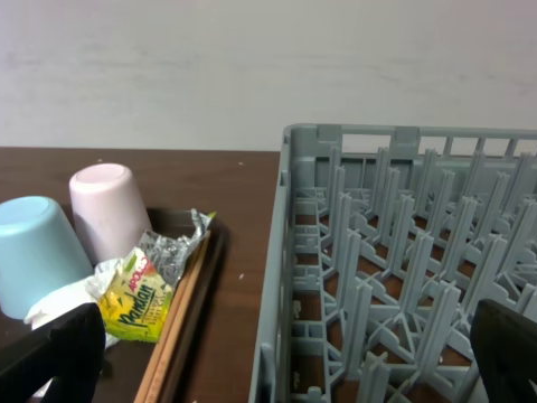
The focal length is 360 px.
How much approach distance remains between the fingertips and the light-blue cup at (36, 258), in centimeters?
~16.3 cm.

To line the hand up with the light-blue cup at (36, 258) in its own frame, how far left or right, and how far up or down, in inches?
Left by 7.7 in / down by 3.4 in.

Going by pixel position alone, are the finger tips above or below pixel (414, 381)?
Above.

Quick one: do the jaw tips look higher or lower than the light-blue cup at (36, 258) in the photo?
Lower.

